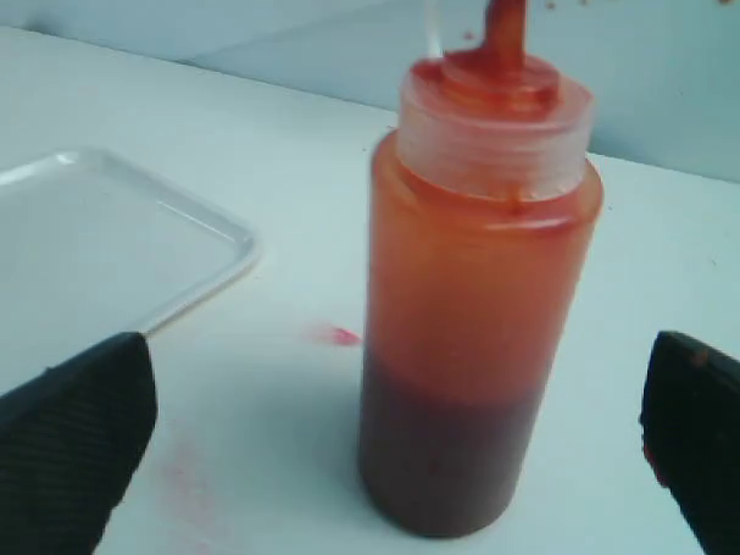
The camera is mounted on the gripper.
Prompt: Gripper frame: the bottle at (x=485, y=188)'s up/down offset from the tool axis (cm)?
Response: Up 3.1 centimeters.

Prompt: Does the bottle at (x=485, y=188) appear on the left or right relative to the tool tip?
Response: Right.

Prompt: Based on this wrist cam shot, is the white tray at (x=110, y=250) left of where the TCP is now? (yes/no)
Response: Yes.

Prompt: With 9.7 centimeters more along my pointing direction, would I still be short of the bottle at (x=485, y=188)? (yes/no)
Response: No.

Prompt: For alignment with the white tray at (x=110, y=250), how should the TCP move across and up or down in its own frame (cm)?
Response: Left 16.8 centimeters, then down 6.1 centimeters.

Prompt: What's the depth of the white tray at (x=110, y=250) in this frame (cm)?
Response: 36.6 centimeters.

